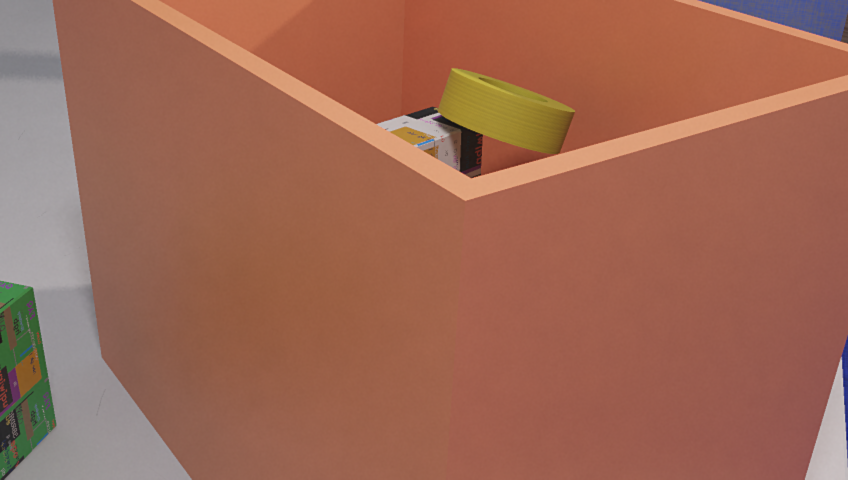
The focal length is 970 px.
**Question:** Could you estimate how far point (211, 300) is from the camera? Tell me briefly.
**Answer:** That's 0.371 m.

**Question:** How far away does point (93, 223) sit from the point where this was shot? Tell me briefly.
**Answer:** Maybe 0.479 m.

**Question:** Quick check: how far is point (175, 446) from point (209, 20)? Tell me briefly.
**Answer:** Looks like 0.208 m.

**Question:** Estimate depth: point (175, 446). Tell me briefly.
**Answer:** Somewhere near 0.460 m.

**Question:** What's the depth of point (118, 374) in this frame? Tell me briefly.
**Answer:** It's roughly 0.513 m from the lens.

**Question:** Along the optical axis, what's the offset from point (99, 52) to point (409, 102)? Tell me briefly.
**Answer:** My estimate is 0.164 m.

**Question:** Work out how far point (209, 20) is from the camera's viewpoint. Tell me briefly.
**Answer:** Roughly 0.481 m from the viewpoint.

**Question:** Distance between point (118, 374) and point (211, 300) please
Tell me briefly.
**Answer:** About 0.171 m apart.

